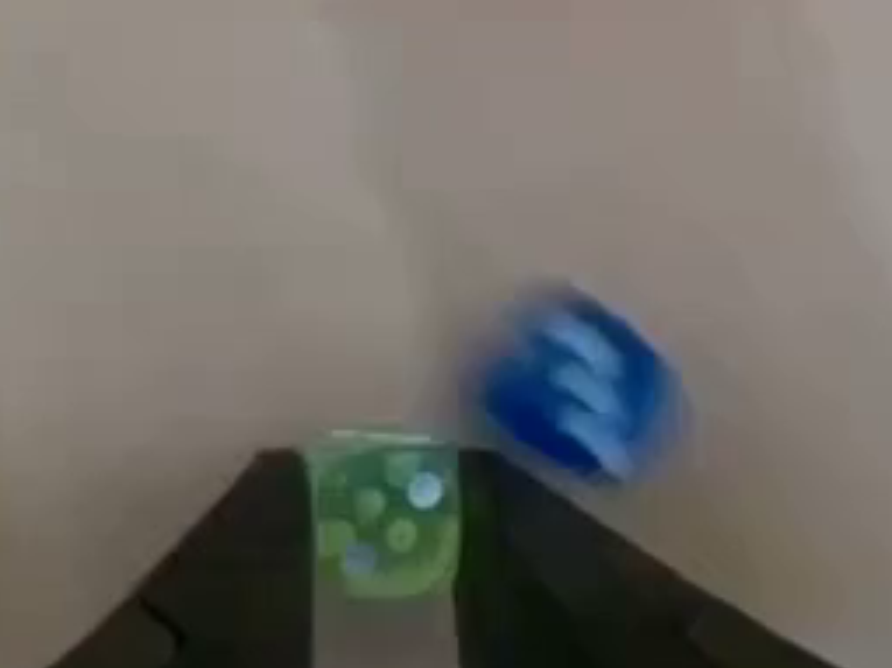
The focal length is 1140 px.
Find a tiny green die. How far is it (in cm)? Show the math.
Location: (386, 519)
Edges: (381, 436), (392, 600)
Apparent span = sqrt((392 - 381)**2 + (600 - 436)**2) = 164 px
True span ~ 1.5 cm
Distance = focal length * true span / apparent span = 1140 * 1.5 / 164 = 10.4 cm
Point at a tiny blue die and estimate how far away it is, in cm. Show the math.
Location: (578, 379)
Edges: (491, 337), (662, 451)
Apparent span = sqrt((662 - 491)**2 + (451 - 337)**2) = 206 px
True span ~ 2.0 cm
Distance = focal length * true span / apparent span = 1140 * 2.0 / 206 = 11.1 cm
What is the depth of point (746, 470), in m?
0.12
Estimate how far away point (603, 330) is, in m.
0.11
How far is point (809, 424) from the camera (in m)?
0.12
